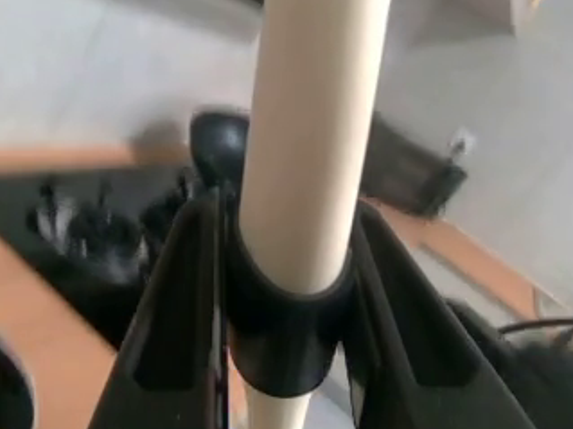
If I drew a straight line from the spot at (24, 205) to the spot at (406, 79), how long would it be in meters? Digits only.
1.74

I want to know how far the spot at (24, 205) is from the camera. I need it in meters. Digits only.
0.83

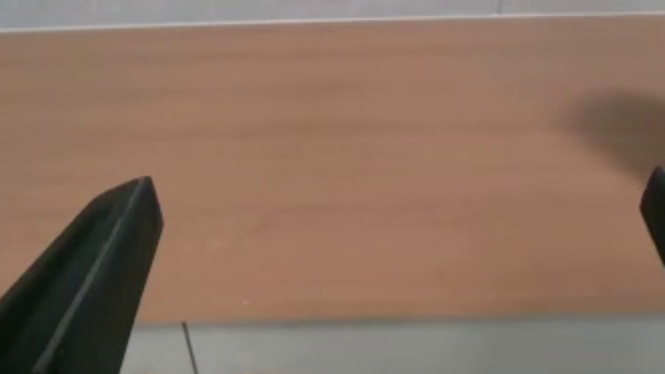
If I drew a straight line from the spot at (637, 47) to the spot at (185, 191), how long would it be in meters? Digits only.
0.61

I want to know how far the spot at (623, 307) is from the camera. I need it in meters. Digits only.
0.44

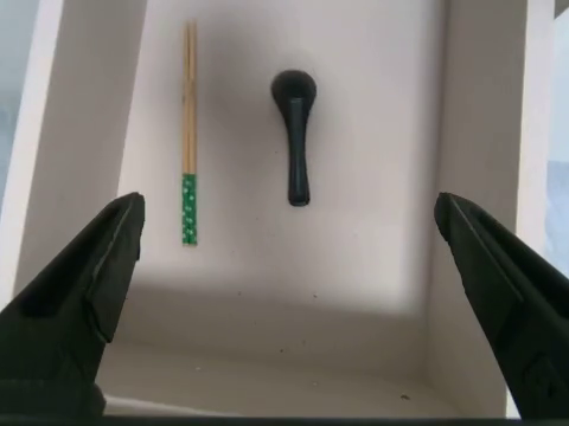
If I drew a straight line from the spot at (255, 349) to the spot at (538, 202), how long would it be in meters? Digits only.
0.28

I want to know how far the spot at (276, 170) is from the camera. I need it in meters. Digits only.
0.41

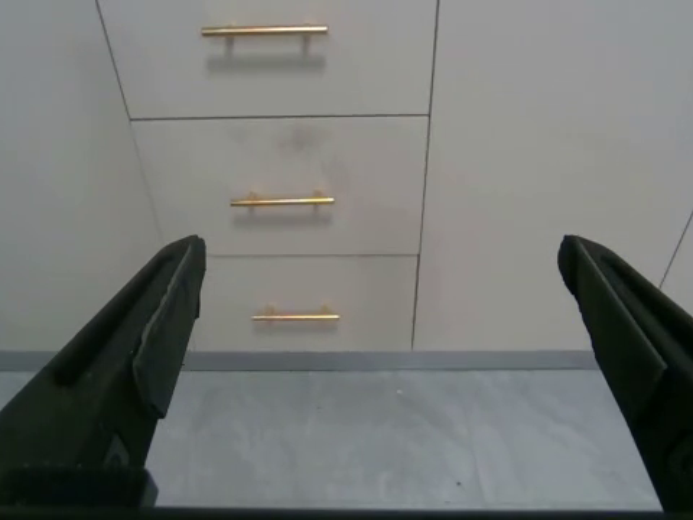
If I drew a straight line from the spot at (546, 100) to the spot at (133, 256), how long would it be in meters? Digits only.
0.67

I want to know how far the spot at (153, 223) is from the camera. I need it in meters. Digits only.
0.74

